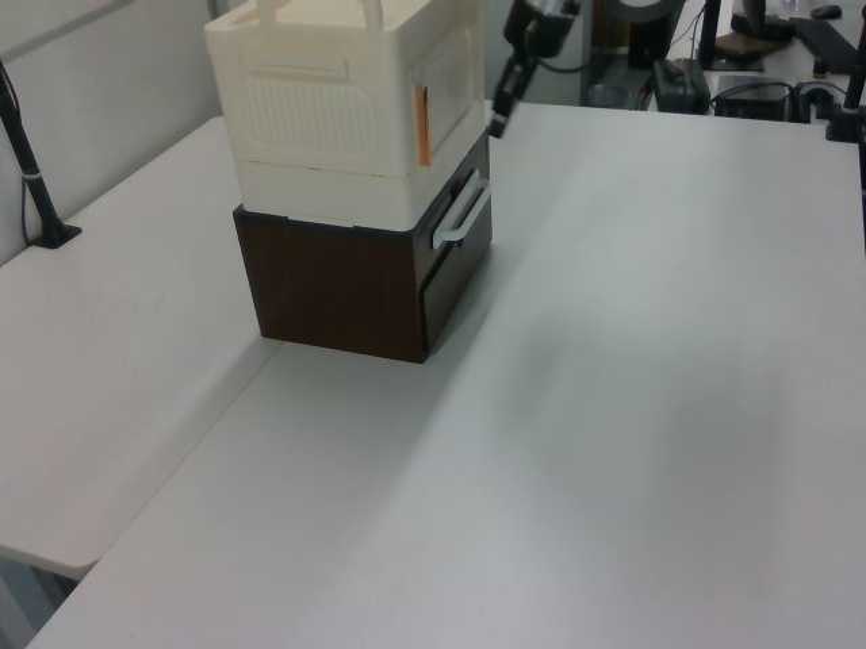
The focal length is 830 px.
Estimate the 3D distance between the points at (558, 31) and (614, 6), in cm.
13.5
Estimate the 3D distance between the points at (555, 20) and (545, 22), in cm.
1.6
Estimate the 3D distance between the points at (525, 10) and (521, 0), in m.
0.03
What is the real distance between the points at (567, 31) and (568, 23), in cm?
1.1
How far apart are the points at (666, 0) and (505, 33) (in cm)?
22.8
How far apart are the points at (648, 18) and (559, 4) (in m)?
0.13
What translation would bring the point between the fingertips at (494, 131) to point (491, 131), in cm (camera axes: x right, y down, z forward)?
-0.4, 0.1, -0.6
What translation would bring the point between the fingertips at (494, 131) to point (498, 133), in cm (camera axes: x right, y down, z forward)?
0.4, 0.5, -1.4
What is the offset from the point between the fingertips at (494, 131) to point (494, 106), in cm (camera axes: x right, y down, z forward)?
-0.4, -1.9, -5.8
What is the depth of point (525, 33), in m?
0.96
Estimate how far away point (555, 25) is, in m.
0.95
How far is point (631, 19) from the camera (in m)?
0.84
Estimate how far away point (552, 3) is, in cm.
92.4
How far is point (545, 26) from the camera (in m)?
0.95
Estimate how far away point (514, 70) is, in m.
0.99
